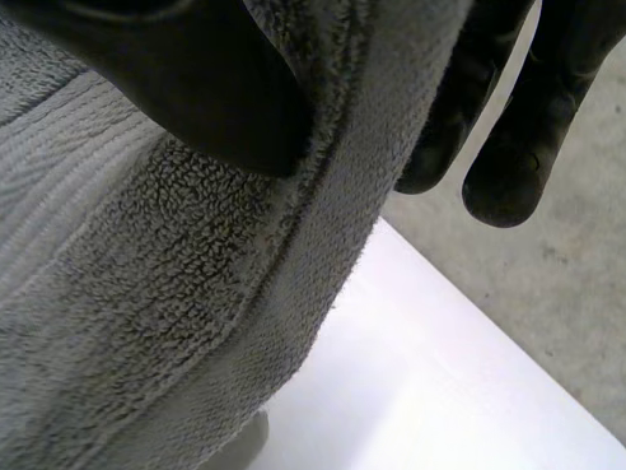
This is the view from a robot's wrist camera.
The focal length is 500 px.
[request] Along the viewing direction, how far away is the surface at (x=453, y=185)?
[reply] Depth: 23.1 in.
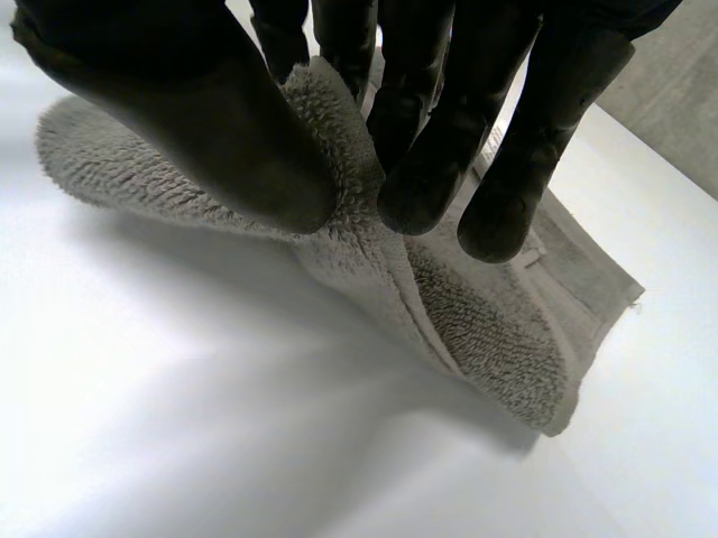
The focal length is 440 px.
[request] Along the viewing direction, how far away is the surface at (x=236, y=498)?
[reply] Depth: 7.0 in.
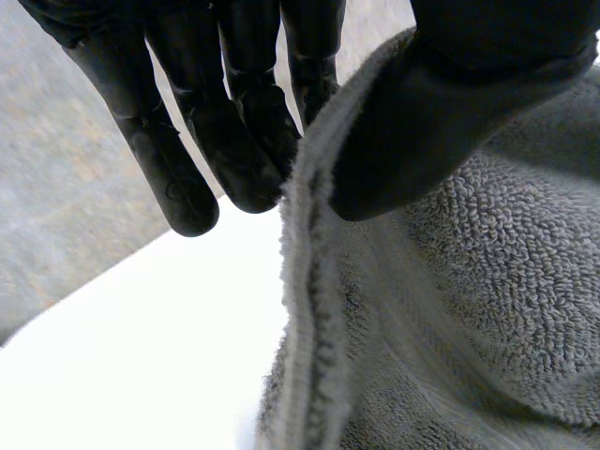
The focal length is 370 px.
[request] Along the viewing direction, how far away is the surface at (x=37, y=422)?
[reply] Depth: 13.7 in.
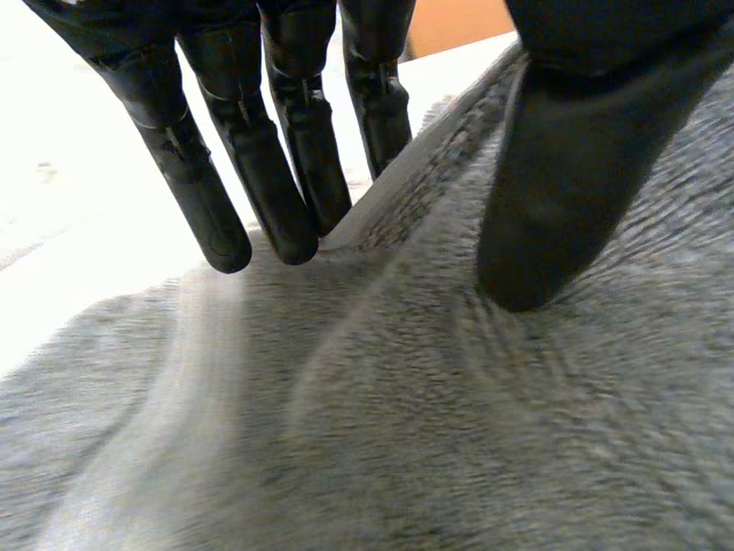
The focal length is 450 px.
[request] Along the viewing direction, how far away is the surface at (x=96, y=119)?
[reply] Depth: 23.2 in.
